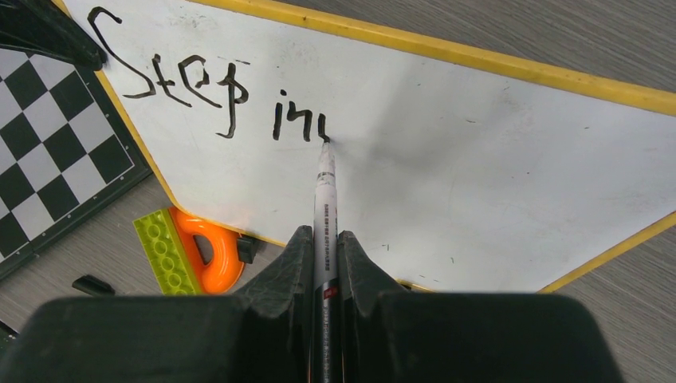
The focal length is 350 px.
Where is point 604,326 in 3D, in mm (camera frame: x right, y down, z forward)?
(233, 112, 293)

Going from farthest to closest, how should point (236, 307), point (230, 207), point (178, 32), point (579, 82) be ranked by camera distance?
point (230, 207) > point (178, 32) > point (579, 82) > point (236, 307)

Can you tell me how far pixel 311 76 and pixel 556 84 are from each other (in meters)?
0.092

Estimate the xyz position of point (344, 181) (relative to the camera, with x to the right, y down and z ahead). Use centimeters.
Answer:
(0.6, -0.8, 20.0)

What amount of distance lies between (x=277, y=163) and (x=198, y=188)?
0.302 feet

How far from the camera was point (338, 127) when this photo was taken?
0.167m

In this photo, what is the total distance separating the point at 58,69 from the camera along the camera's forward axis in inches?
12.67

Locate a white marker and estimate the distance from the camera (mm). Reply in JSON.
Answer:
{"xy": [325, 203], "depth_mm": 145}

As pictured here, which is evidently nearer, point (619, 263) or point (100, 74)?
point (100, 74)

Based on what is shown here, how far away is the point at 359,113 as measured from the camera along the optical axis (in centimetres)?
15.6

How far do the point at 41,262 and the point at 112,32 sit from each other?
32.7cm

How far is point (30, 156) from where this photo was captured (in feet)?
1.096

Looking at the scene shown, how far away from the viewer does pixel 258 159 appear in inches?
8.24

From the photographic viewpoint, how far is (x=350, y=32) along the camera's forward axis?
0.414 feet

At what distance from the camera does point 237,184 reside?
0.242m

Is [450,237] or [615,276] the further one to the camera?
[615,276]

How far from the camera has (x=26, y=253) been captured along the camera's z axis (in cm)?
34.5

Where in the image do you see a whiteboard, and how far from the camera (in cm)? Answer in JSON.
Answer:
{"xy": [231, 179], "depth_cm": 23.9}
